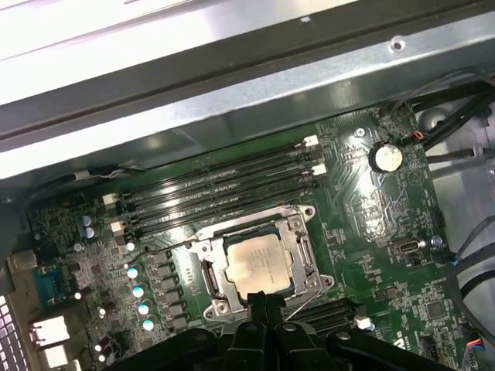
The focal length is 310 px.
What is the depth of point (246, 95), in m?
0.082
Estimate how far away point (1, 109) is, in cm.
8.2
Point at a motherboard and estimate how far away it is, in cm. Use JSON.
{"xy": [319, 214], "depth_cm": 23.4}
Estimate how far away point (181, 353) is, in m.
0.099
